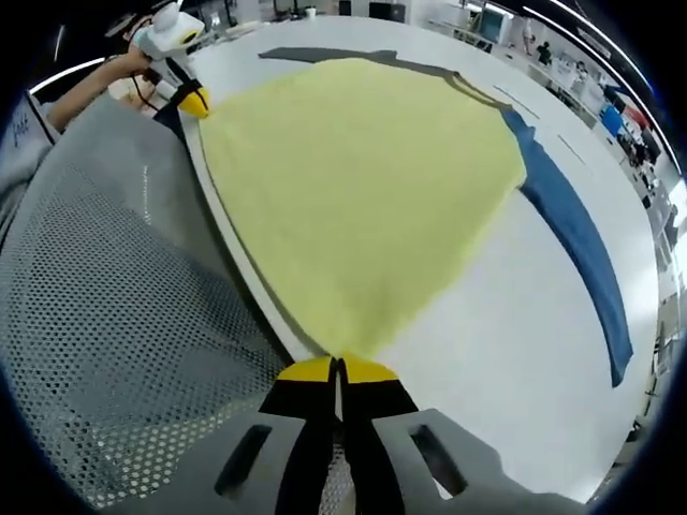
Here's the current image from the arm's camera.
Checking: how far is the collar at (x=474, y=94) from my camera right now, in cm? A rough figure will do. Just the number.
25
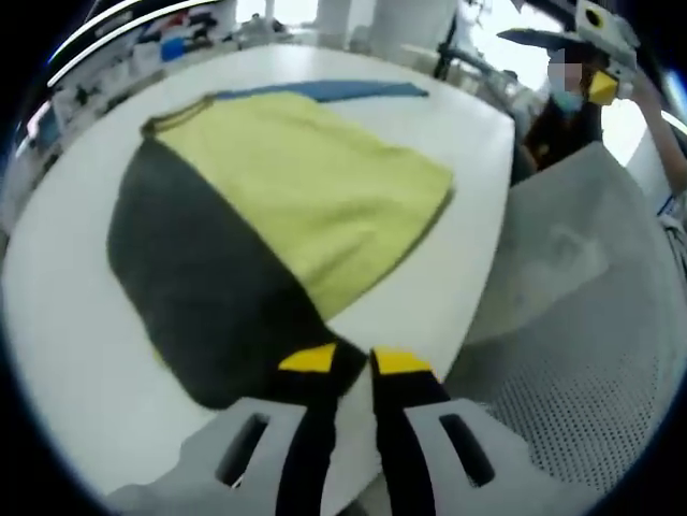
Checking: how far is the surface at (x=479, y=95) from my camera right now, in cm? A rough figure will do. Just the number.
155
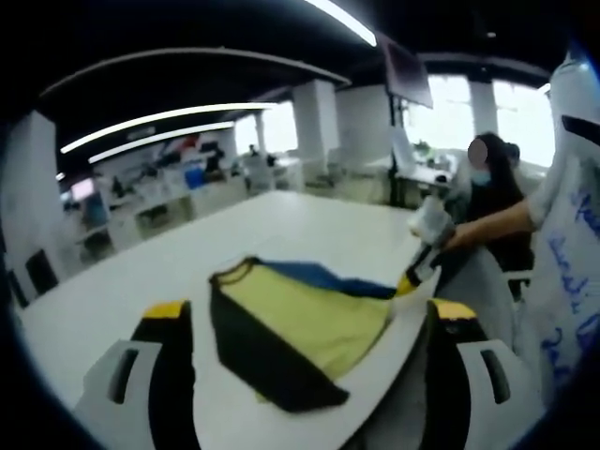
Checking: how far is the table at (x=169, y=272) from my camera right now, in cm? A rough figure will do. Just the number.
56
